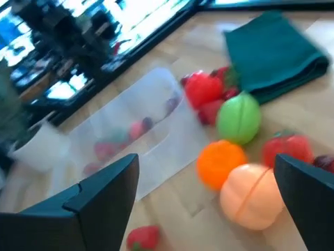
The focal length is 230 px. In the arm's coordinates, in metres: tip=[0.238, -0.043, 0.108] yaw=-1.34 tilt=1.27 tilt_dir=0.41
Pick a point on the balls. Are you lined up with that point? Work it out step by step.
Balls: pixel (222, 164)
Spot straight below the gripper: (282, 250)
Offset right in the picture ≈ -0.029 m
Offset up in the picture ≈ 0.075 m
Picture right, in the arm's axes = (cos(yaw), sin(yaw)) = (cos(-1.34), sin(-1.34)) = (0.229, -0.973)
Picture up, in the arm's axes = (-sin(yaw), cos(yaw)) = (0.973, 0.229)
Move = offset right × picture right + offset up × picture up = -0.029 × (0.229, -0.973) + 0.075 × (0.973, 0.229) = (0.066, 0.045) m
New position = tip + move = (0.238, -0.043) + (0.066, 0.045) = (0.304, 0.002) m
Length of the move = √(0.066² + 0.045²) = 0.080 m
Lined up (within 0.02 m)? 0.080 ≥ 0.02, so no
